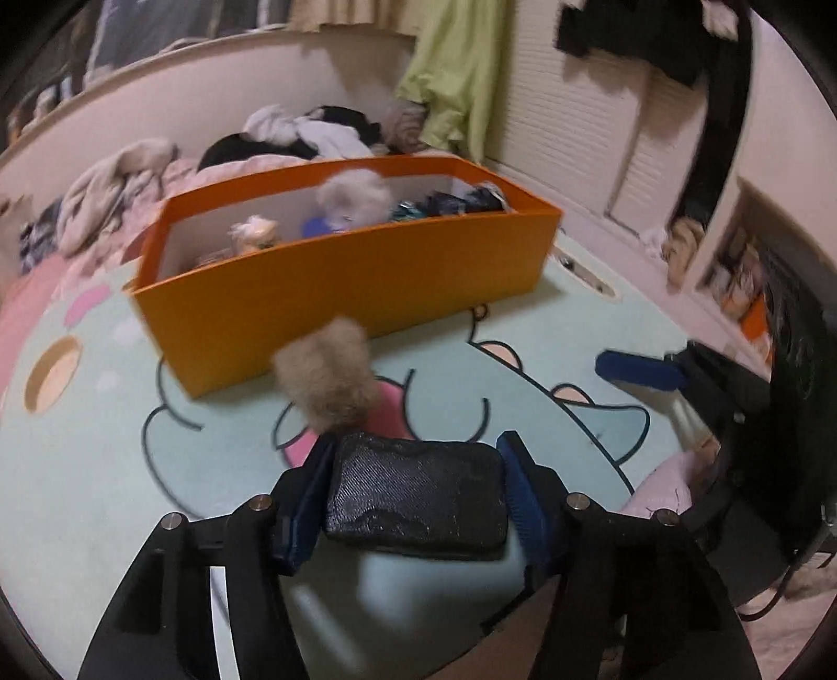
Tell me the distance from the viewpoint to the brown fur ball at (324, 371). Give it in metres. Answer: Estimated at 0.101m.
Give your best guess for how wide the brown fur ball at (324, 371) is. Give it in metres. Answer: My estimate is 0.030m.
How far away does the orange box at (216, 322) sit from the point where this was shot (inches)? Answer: Close to 4.5in.
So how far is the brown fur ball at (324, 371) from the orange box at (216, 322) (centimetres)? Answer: The distance is about 5.8cm.
